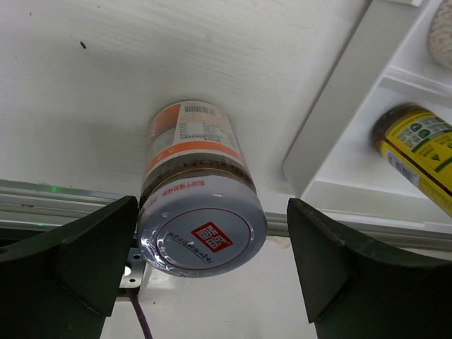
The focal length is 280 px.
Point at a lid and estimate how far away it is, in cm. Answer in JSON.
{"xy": [203, 224], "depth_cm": 12.1}
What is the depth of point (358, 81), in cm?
16.0
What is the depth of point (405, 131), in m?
0.188
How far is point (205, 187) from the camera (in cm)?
11.4
